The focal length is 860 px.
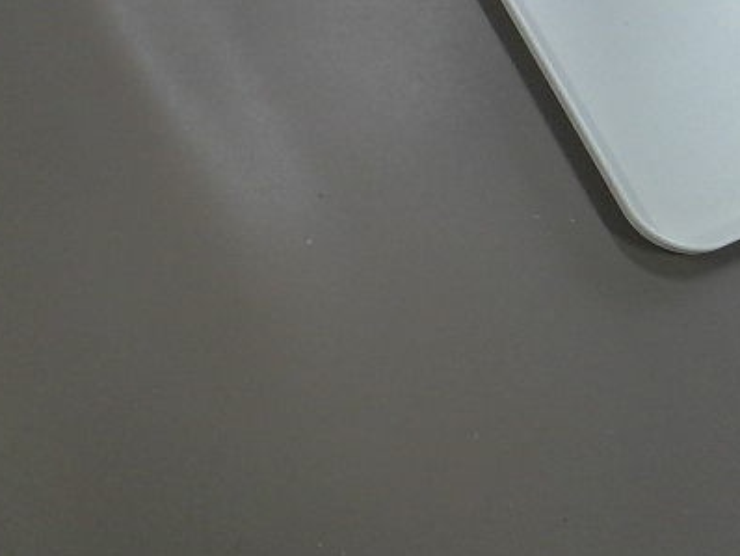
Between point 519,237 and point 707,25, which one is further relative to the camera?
point 707,25

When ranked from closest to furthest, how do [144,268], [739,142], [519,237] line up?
[144,268] → [519,237] → [739,142]

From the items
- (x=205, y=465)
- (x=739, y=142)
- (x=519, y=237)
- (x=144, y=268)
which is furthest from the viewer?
(x=739, y=142)

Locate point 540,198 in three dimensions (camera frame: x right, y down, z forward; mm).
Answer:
(82, -39, 414)

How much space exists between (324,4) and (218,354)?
0.188 m

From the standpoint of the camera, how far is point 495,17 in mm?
447

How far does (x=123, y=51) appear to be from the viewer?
416 millimetres

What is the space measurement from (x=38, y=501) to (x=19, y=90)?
0.187 meters

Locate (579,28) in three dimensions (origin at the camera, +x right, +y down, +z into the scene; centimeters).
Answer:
(10.9, -13.0, 44.8)

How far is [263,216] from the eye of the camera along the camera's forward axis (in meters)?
0.395

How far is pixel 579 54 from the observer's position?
17.44 inches

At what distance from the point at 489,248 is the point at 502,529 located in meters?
0.126

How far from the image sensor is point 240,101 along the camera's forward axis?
0.414 meters

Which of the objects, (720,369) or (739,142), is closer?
(720,369)

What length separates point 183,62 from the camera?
41.7cm

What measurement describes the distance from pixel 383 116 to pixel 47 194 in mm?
159

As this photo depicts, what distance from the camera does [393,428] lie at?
36.9 cm

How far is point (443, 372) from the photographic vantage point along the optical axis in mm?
380

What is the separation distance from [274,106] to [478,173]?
10.3cm

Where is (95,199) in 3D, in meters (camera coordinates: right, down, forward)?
(-0.122, -0.035, 0.389)

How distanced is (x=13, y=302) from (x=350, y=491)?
0.163 m

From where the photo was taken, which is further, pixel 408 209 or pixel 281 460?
pixel 408 209

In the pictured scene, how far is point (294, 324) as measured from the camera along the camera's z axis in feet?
1.246
